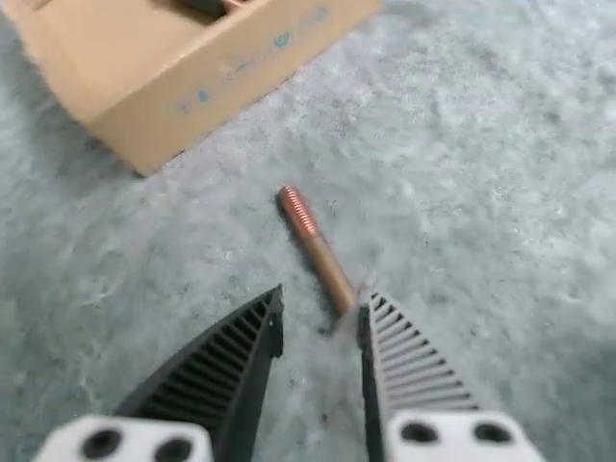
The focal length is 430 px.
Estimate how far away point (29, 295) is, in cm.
20.7
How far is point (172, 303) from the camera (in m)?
0.194
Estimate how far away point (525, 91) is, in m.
0.203
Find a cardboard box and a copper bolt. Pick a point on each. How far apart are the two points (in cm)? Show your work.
Cardboard box: pixel (192, 87), depth: about 19.0 cm
Copper bolt: pixel (316, 250), depth: about 18.8 cm
Offset across the image: about 8.9 cm
Depth offset = 19.0 - 18.8 = 0.2 cm
Straight-line distance = sqrt(offset across the image^2 + depth offset^2) = sqrt(8.9^2 + 0.2^2) = 8.9 cm
